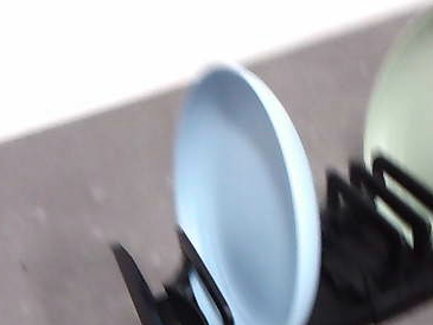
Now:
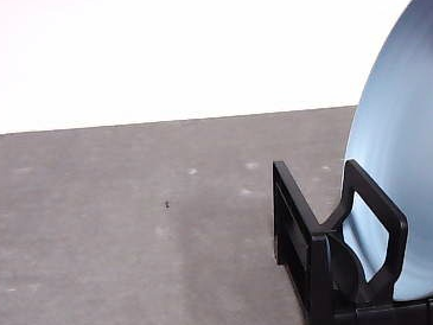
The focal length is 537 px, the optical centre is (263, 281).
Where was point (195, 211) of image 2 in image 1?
[53, 271]
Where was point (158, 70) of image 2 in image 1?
out of view
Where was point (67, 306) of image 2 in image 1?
out of view
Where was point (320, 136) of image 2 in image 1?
[160, 138]
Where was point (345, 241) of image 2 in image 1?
[191, 298]
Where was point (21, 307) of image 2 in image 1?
out of view
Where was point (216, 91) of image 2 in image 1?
[43, 99]
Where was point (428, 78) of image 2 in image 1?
[229, 147]
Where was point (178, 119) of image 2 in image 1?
[11, 135]
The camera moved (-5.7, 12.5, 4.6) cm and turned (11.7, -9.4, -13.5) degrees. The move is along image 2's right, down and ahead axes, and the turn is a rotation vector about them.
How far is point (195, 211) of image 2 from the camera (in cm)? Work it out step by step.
In image 1: (53, 271)
Lens distortion: small
Corrected for the turn = (53, 271) rotated by (-11.7, 9.4, 13.5) degrees = (143, 342)
Shift in y = 342 − 211 = 131 px
Pixels from centre = 342 − 281 = 61 px
Depth = (focal length × move down − pixels from centre × move ahead) / shift = (537 × 12.5 − 61 × 4.6) / 131 = (6712.5 − 280.6) / 131 = 6431.9 / 131 = 49.1 cm
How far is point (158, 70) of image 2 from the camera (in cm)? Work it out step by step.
In image 1: out of view, so can't triangulate
Depth ≈ 70.5 cm
